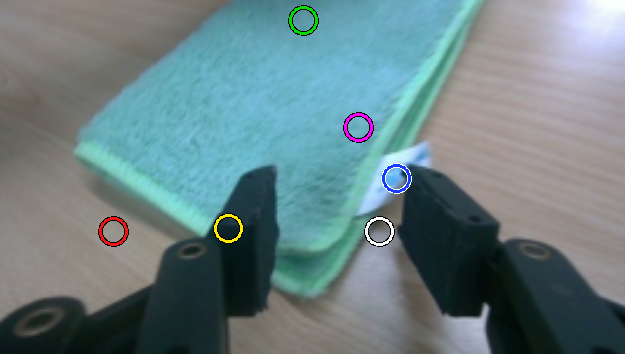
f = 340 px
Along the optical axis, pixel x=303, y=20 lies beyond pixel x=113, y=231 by 1.9 inches.
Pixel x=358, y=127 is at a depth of 5.3 inches.
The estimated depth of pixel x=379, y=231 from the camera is 4.7 inches.
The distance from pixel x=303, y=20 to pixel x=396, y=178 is 4.5 inches.
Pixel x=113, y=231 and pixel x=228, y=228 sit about 3.6 inches from each other.
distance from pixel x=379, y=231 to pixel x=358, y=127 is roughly 1.7 inches
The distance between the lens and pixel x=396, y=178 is 4.5 inches.
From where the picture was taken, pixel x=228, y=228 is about 2.7 inches away.
